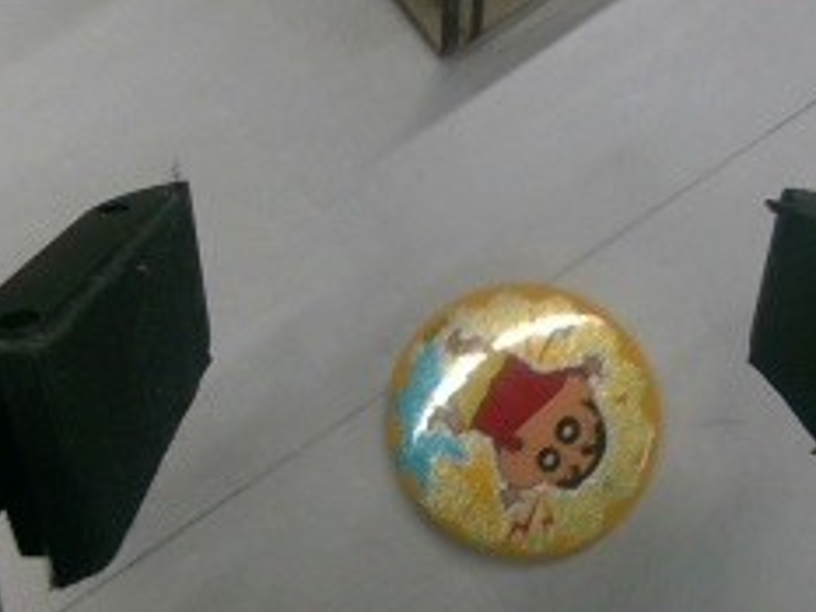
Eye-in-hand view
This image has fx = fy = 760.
The round badge is approximately 1.7 inches in width.
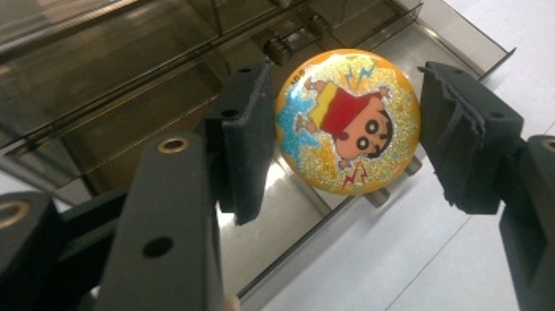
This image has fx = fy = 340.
The round cartoon badge is approximately 1.6 inches in width.
